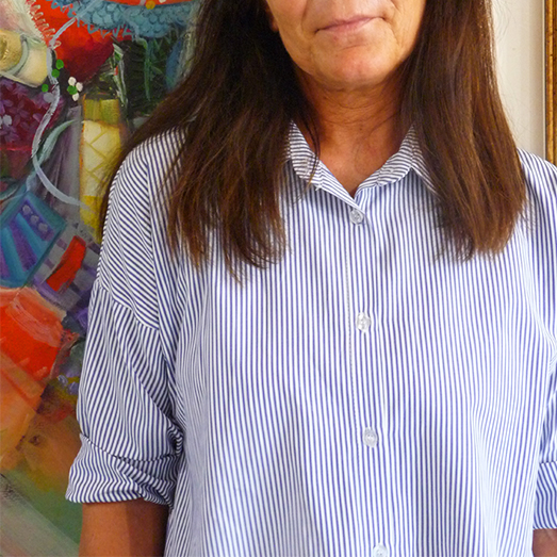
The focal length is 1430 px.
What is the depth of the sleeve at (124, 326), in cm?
114.0
